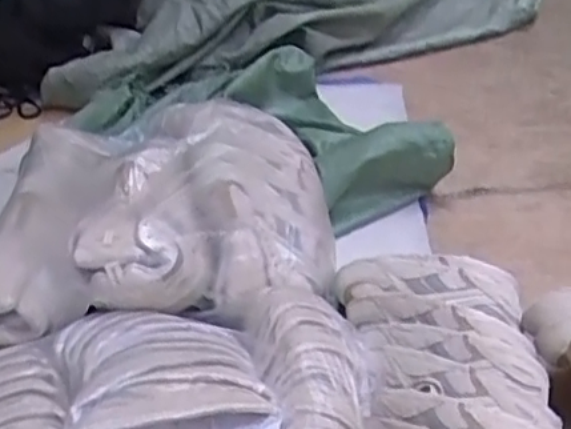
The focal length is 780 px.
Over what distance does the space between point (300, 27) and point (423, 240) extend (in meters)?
0.569

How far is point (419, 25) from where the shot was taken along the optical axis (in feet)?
5.462

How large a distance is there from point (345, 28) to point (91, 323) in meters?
0.917

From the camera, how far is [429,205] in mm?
1204

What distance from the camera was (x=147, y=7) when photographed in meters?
1.651

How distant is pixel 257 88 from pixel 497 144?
0.430m

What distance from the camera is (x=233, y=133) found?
3.473 feet

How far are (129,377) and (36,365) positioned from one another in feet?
0.583

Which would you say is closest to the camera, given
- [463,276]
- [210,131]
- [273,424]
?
[273,424]

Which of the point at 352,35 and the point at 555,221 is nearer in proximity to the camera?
the point at 555,221

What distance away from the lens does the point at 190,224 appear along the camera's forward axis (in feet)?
3.148

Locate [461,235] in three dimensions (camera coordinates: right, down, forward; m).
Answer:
(0.264, 0.031, 1.170)

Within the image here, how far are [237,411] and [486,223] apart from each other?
0.603m

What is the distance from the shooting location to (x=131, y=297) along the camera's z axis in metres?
0.882

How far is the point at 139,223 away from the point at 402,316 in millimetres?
319

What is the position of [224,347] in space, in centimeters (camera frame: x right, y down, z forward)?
(-6.4, 13.8, 80.9)

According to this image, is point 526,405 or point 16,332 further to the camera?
point 16,332

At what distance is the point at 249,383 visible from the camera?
748 millimetres

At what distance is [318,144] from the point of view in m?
1.215

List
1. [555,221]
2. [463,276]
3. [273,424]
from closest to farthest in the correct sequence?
[273,424]
[463,276]
[555,221]

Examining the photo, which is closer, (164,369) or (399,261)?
(164,369)

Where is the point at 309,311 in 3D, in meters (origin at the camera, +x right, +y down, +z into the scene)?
(0.026, 0.105, 0.848)

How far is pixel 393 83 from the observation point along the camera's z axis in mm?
1549
